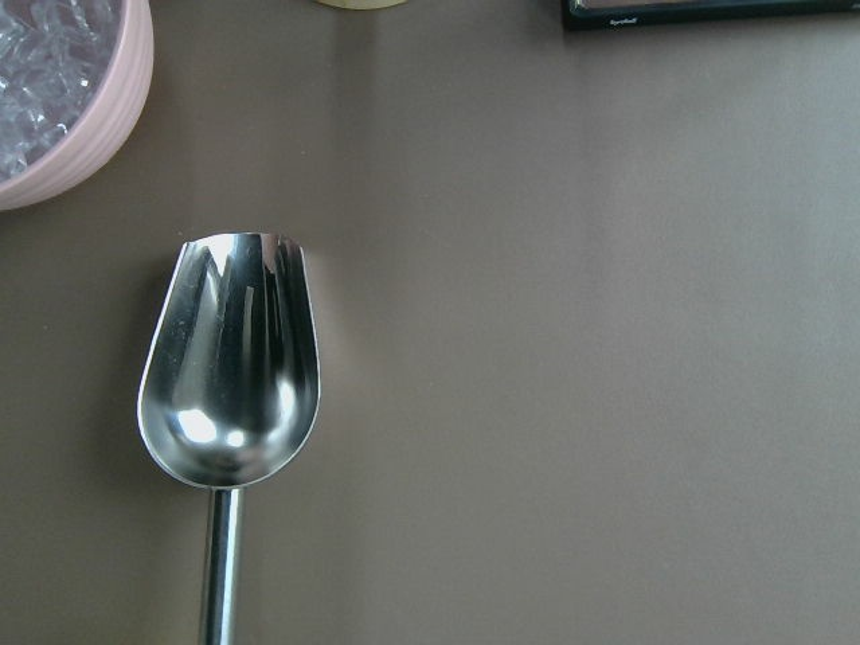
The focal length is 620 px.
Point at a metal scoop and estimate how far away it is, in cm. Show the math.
Location: (229, 399)
Edge pixels: (137, 411), (295, 454)
Span in the image = √((295 - 137)² + (454 - 411)²) = 164 px
Physical span ≈ 8.9 cm
Depth = focal length · physical span / span in the image = 620 · 8.9 / 164 = 33.6 cm
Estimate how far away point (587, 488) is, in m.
0.370
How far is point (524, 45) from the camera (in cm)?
38.6
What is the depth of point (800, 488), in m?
0.368
